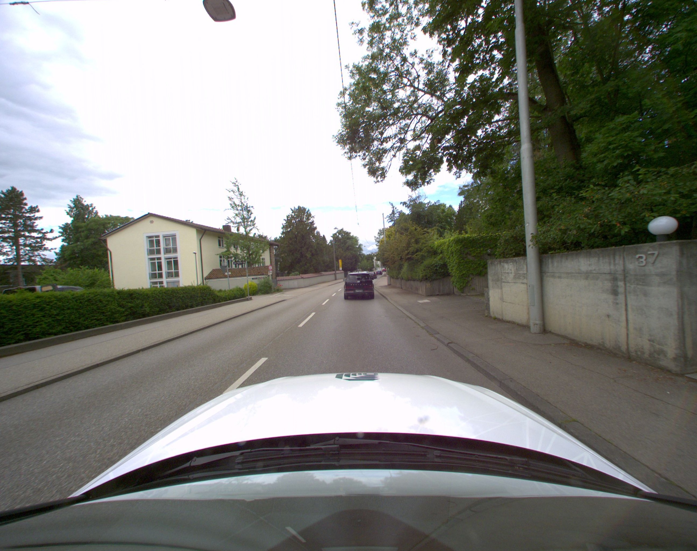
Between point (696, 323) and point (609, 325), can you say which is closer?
point (696, 323)

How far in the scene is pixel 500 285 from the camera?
6854 millimetres

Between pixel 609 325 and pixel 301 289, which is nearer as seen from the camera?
pixel 609 325

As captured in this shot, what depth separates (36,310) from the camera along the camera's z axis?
7.17 metres

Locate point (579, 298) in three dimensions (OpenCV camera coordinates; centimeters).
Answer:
(390, 41, 449)

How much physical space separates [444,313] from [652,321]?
5503 mm

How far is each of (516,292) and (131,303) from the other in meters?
13.2

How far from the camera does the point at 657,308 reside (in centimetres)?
334

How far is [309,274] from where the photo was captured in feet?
135

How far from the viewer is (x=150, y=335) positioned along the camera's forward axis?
785cm

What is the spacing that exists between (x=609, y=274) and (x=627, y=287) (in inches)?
12.7

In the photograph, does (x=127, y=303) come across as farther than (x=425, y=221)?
No

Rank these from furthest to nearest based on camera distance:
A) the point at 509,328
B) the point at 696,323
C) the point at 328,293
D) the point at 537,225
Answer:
1. the point at 328,293
2. the point at 509,328
3. the point at 537,225
4. the point at 696,323

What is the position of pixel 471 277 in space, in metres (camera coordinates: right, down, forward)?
(5.88, 0.19, 12.99)

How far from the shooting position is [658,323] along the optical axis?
3325mm

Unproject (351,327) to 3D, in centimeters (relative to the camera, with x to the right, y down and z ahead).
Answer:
(-7, 152, 749)

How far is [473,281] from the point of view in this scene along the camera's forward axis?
12981 mm

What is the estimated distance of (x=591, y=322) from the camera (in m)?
4.28

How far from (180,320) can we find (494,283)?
37.9ft

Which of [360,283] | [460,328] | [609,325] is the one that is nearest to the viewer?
[609,325]

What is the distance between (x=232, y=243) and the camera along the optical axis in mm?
35625

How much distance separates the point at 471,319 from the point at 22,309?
39.6ft

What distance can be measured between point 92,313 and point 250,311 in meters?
5.67
